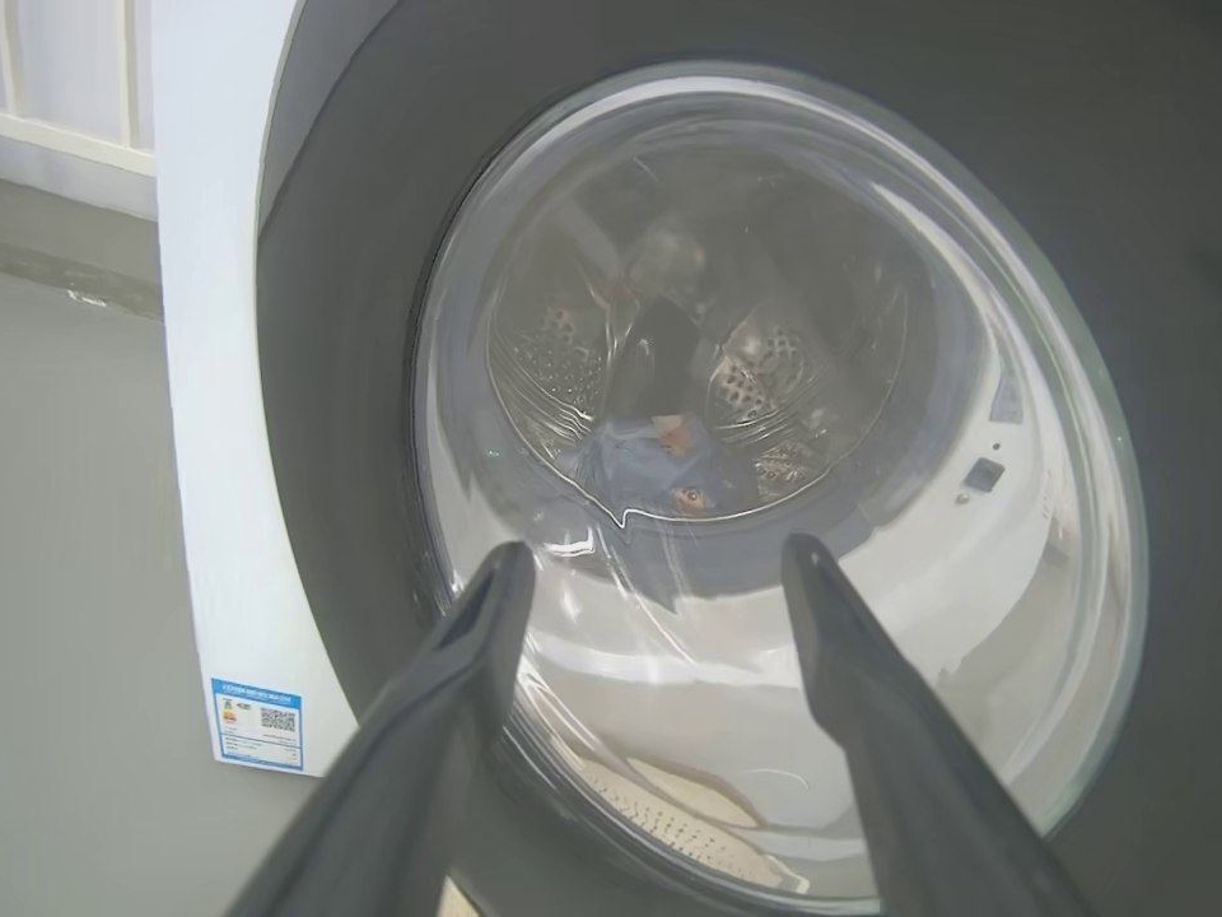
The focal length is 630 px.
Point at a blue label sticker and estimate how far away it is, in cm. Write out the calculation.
Position in the image: (257, 724)
Edges: (213, 718), (304, 734)
Size in pixels = √((304 - 213)² + (734 - 718)²) = 92 px
Physical size ≈ 7.3 cm
Distance = focal length · physical size / size in pixels = 630 · 7.3 / 92 = 50.0 cm
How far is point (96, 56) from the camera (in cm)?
81.7
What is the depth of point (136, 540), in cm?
67.3
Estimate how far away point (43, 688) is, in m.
0.523
